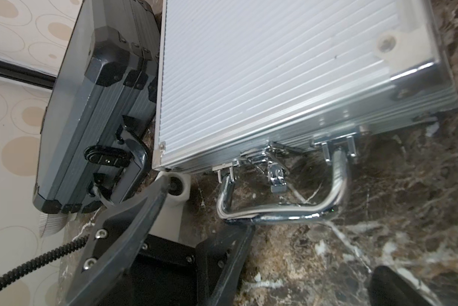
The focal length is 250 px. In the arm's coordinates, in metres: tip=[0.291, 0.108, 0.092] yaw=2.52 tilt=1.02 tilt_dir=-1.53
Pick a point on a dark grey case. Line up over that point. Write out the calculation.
Dark grey case: at (103, 98)
Spot straight below the gripper: (348, 256)
Offset right in the image ≈ -0.265 m
Offset up in the image ≈ 0.150 m
Image right, in the arm's axes = (cos(yaw), sin(yaw)) = (cos(2.52), sin(2.52)) = (-0.813, 0.582)
Image up, in the arm's axes = (-sin(yaw), cos(yaw)) = (-0.582, -0.813)
Move = offset right × image right + offset up × image up = -0.265 × (-0.813, 0.582) + 0.150 × (-0.582, -0.813) = (0.128, -0.276) m
Target = tip + move = (0.291, 0.108) + (0.128, -0.276) = (0.419, -0.168) m
Length of the move = √(0.128² + (-0.276)²) = 0.304 m
Lined up before moving (within 0.02 m)? 0.304 ≥ 0.02, so no
